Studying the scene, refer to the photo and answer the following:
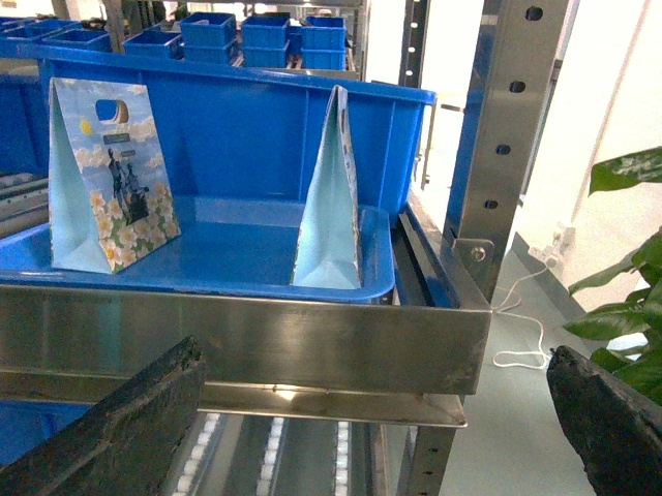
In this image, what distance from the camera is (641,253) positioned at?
94.7 centimetres

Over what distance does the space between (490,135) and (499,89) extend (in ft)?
0.12

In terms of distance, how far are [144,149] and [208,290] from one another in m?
0.21

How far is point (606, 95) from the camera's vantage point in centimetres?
139.0

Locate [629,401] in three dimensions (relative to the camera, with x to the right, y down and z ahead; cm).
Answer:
(5.4, 2.7, 7.7)

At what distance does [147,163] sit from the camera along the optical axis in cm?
40.7

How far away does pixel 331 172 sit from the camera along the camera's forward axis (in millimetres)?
307

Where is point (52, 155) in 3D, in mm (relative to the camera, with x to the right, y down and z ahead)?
(-219, -77, 316)

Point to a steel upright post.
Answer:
[507,146]

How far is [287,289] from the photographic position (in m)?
0.28

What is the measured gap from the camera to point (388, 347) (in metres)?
0.28

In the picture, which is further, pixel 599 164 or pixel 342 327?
pixel 599 164

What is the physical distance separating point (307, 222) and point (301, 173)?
20.2cm

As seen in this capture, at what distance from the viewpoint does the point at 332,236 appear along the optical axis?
324mm

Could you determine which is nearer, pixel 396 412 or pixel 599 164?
pixel 396 412

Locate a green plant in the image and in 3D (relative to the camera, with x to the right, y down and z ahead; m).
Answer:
(625,269), at (0.677, 0.031, 0.970)

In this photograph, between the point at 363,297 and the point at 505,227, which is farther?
the point at 505,227

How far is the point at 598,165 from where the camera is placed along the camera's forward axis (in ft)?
2.93

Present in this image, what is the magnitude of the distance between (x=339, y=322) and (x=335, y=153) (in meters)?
0.12
